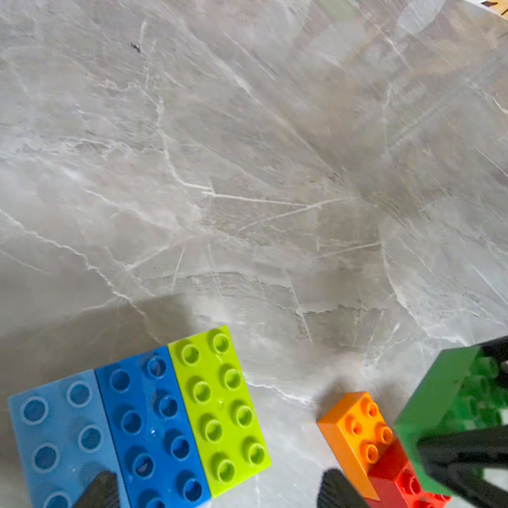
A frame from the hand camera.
Were the orange brick at pixel (355, 430) and the green brick at pixel (222, 416) swapped, would the camera then see the green brick at pixel (222, 416) to the left or right of the orange brick at pixel (355, 430)? -> Right.
Would the green brick at pixel (222, 416) have to shift left in the image to move horizontally toward the orange brick at pixel (355, 430)? -> No.
